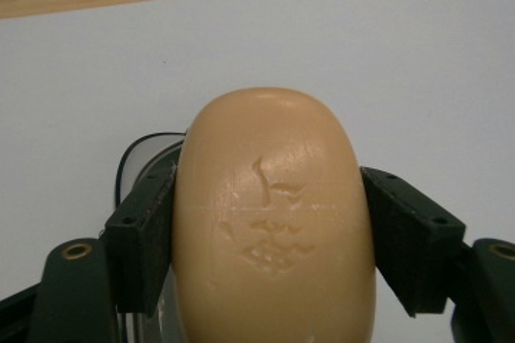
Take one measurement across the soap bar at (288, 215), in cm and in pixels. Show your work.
Physical size ≈ 5.0 cm
Edge pixels: (173, 215), (368, 215)
Apparent size = 368 − 173 = 195 px
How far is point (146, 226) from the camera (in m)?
0.07
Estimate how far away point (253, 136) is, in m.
0.08
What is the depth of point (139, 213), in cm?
7.0
